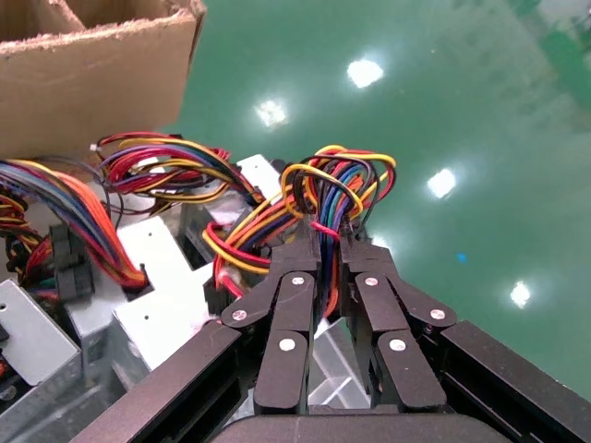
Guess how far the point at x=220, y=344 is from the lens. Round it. 0.09 meters
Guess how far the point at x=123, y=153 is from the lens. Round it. 0.33 meters
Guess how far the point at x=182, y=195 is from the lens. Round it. 0.36 meters
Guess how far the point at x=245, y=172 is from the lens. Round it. 0.41 meters
